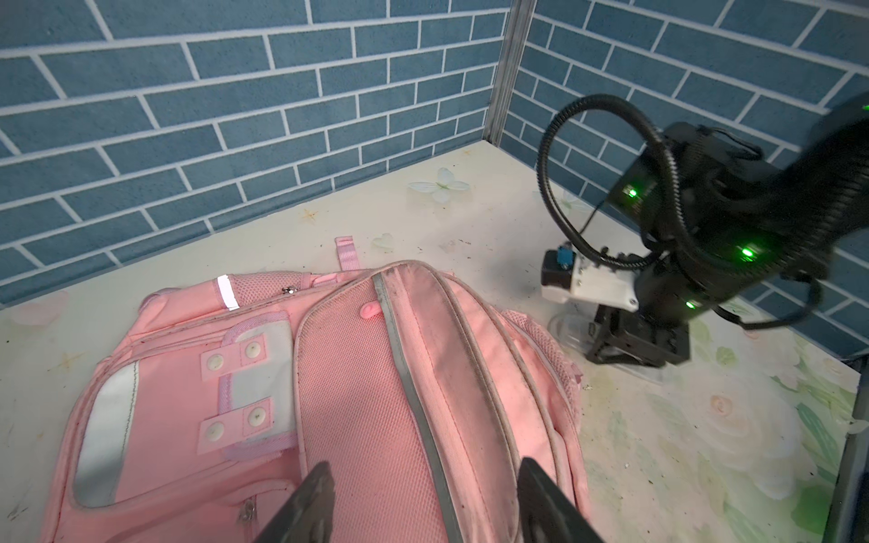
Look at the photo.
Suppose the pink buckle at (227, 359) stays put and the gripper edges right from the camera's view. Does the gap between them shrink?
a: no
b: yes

a: no

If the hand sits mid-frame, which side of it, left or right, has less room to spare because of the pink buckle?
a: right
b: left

b: left

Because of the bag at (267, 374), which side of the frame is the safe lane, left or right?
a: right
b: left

a: right

